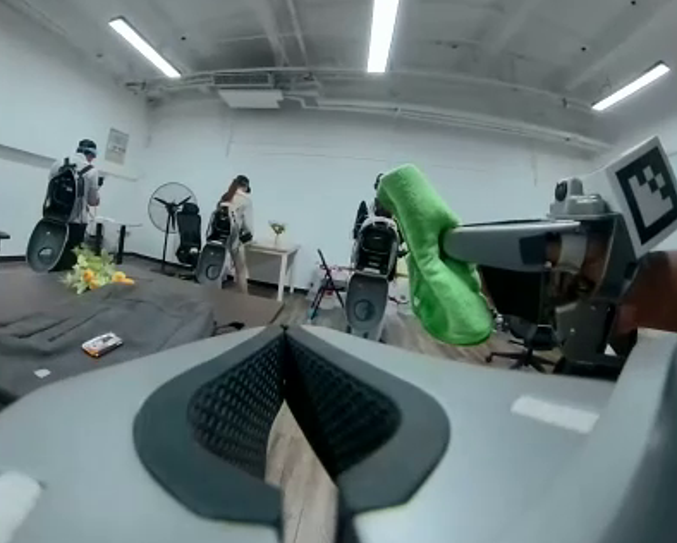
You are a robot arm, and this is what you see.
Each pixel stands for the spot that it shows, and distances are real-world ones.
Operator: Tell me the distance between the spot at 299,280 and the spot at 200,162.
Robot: Around 2.529 m.
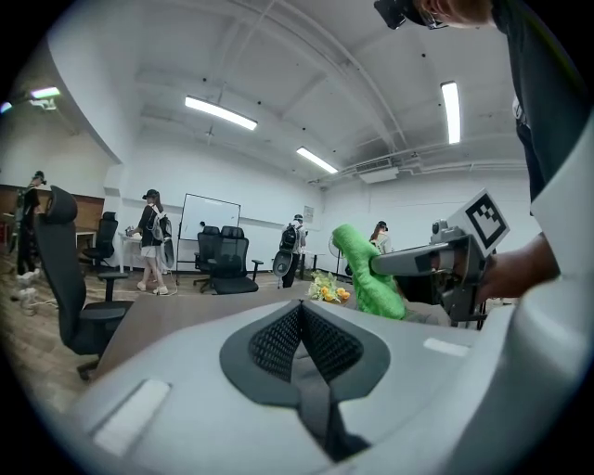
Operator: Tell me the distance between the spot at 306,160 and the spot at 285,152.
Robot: Around 0.627 m.
